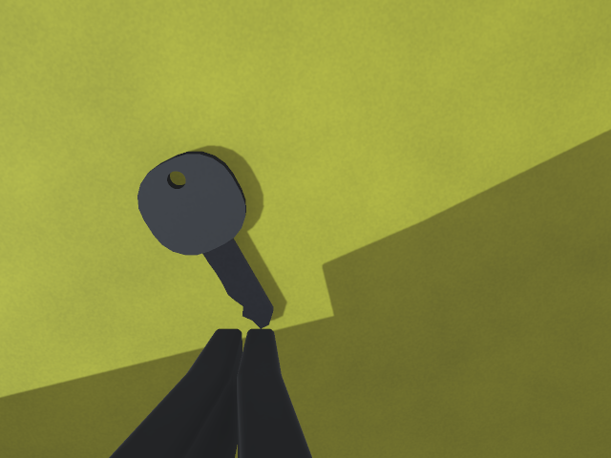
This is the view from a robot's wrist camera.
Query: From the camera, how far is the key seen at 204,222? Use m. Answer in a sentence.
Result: Relative to the camera, the key seen at 204,222 sits at a depth of 0.113 m.
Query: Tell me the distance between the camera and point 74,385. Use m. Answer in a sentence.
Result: By my estimate, point 74,385 is 0.129 m from the camera.
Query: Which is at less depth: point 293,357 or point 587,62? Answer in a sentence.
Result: From the camera's viewpoint, the closer of point 293,357 and point 587,62 is point 587,62.
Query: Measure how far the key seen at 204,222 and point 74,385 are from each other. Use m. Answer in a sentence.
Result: A straight line from the key seen at 204,222 to point 74,385 would be 0.058 m long.
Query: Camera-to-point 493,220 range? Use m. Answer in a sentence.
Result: The depth of point 493,220 is 0.120 m.
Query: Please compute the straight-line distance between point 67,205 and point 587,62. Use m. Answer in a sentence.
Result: The distance from point 67,205 to point 587,62 is 0.119 m.
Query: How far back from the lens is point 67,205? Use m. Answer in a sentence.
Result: The distance from the camera to point 67,205 comes out to 0.113 m.
